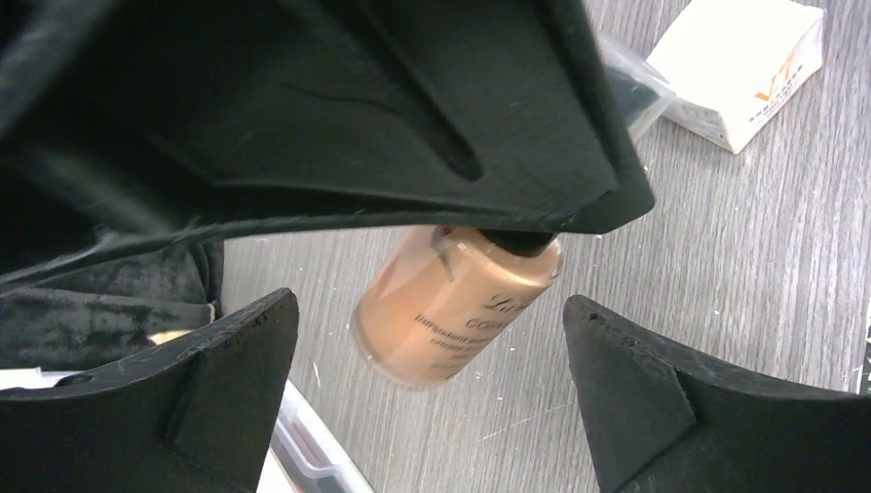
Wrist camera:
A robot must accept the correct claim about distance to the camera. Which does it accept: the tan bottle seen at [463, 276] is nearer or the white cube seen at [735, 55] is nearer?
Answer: the tan bottle is nearer
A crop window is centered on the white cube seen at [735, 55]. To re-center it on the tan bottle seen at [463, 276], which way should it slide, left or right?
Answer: left
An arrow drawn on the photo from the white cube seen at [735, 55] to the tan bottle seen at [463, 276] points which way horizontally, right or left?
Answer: left
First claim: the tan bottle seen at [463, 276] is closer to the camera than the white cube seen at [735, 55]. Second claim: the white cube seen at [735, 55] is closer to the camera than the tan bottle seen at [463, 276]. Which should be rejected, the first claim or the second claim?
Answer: the second claim
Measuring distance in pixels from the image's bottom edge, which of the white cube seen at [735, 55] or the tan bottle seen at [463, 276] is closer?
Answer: the tan bottle
